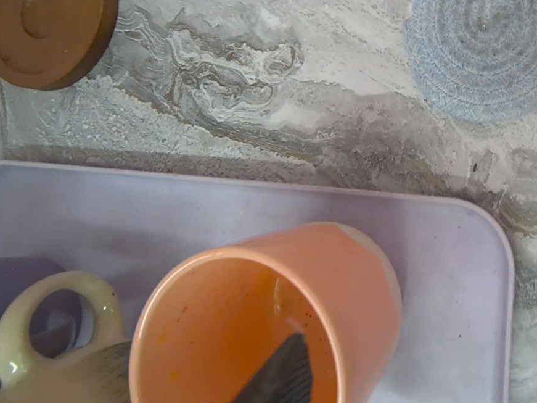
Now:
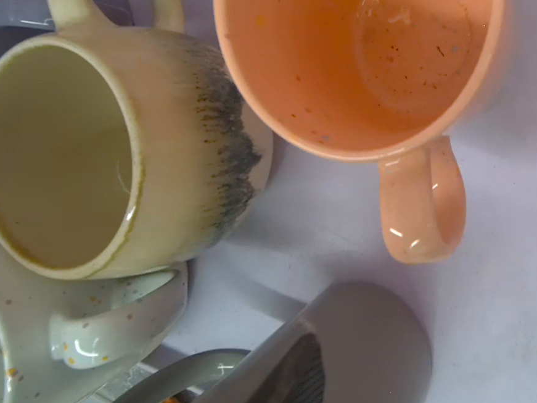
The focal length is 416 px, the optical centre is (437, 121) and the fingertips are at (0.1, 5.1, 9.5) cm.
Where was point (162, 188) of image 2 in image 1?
out of view
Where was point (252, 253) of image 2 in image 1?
out of view
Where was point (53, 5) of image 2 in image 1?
out of view
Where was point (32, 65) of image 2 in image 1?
out of view
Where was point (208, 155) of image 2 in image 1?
out of view
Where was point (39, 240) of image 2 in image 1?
out of view
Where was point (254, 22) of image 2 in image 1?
[167, 380]
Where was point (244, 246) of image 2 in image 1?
out of view
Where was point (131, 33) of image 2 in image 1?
[68, 371]
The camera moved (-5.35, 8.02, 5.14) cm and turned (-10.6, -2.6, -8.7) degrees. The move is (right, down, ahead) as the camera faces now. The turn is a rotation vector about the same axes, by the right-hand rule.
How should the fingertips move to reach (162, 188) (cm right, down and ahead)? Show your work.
Same point in image 1: out of view, so can't triangulate
Depth by eye ≈ 15.1 cm
Right of the camera = (x - centre x) · depth / focal length = (162 - 437) · 15.1 / 416 = -10.0 cm
Down from the camera = (y - centre y) · depth / focal length = (188 - 121) · 15.1 / 416 = 2.4 cm
From the fingertips = (right, down, depth) - fingertips = (-10.0, 2.4, 15.1) - (0.1, 5.1, 9.5) = (-10.1, -2.7, 5.6) cm
If I closed now, would that point be between the fingertips? no
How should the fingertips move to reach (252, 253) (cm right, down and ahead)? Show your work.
Same point in image 1: out of view, so can't triangulate
Depth by eye ≈ 23.9 cm
Right of the camera ≈ -10.6 cm
Down from the camera ≈ 7.1 cm
From the fingertips = (right, down, depth) - fingertips = (-10.6, 7.1, 23.9) - (0.1, 5.1, 9.5) = (-10.7, 2.0, 14.4) cm
If I closed now, would that point be between the fingertips? no
